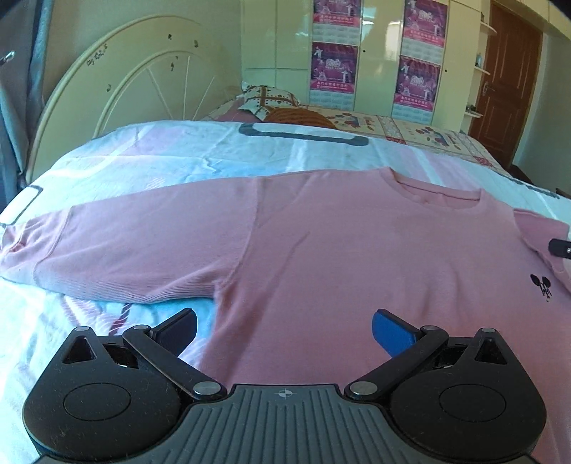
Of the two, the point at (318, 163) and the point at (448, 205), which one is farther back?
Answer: the point at (318, 163)
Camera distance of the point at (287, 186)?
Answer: 326 mm
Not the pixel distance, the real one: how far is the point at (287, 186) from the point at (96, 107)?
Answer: 789 mm
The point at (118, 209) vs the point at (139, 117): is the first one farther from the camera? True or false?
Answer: false
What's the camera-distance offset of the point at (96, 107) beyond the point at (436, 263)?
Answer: 380 mm
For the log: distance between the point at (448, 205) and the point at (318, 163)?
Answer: 202 mm
